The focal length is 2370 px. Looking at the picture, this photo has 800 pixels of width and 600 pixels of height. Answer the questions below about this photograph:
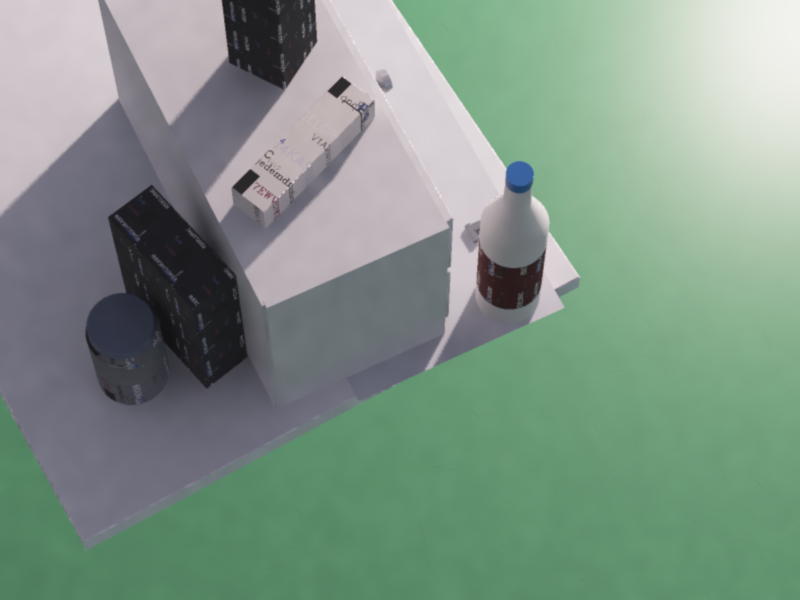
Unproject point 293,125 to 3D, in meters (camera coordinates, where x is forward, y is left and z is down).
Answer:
(2.517, 0.113, -0.185)

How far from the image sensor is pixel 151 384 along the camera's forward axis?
2.68 meters

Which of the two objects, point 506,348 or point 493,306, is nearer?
point 493,306

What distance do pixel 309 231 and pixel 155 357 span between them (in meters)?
0.26

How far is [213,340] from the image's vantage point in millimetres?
2633

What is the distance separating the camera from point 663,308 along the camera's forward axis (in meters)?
3.49

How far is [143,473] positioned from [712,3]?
4.753 feet

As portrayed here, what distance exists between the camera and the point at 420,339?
8.980ft

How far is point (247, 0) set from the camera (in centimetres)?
244.7

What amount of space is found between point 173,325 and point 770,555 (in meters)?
1.08

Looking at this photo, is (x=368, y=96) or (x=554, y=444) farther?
(x=554, y=444)

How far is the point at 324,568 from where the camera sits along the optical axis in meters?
3.31

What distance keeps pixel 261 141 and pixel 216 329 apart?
220 mm

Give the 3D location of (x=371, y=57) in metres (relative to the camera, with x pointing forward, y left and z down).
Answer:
(2.913, 0.035, -0.298)

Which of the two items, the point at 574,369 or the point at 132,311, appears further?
the point at 574,369

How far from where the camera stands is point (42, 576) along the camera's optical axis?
331.0 cm

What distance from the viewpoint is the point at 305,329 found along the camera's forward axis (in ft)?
8.40
